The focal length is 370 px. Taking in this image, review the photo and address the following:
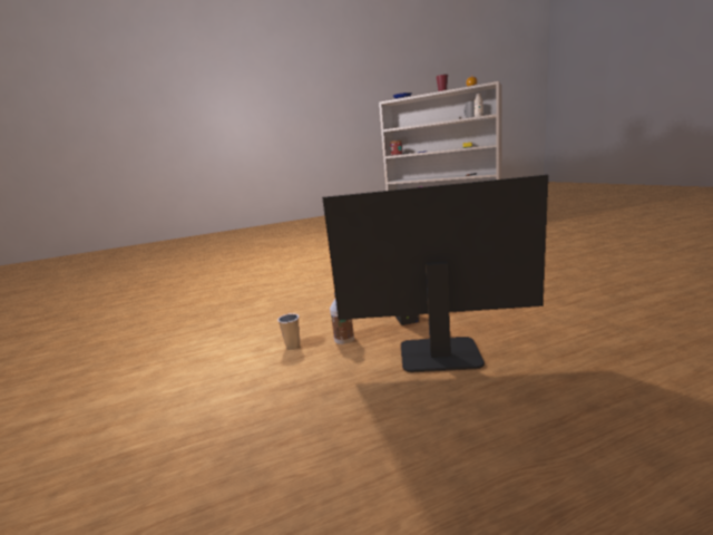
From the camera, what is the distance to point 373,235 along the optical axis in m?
0.979

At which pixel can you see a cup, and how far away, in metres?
(290, 330), 1.165 metres

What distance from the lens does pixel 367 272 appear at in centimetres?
101.0

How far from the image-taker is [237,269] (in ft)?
7.321

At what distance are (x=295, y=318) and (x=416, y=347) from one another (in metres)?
0.394

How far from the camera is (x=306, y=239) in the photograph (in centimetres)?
288.4

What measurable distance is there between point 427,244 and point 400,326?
397 mm

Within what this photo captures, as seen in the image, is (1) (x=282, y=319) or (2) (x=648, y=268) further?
(2) (x=648, y=268)

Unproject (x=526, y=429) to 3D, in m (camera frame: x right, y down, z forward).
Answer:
(0.347, 0.331, 0.762)

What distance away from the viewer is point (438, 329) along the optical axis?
1.016m

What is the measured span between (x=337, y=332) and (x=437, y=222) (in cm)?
48.0

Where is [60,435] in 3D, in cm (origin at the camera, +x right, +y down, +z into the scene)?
(-71.5, 40.5, 90.2)

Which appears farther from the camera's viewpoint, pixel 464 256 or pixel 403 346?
pixel 403 346

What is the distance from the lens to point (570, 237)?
2120 millimetres

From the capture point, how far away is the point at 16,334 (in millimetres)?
1575

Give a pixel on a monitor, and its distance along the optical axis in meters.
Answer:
[439,259], 0.986 meters

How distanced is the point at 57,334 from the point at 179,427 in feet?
3.397

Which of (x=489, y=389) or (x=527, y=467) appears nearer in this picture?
(x=527, y=467)

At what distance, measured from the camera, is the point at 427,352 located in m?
1.071
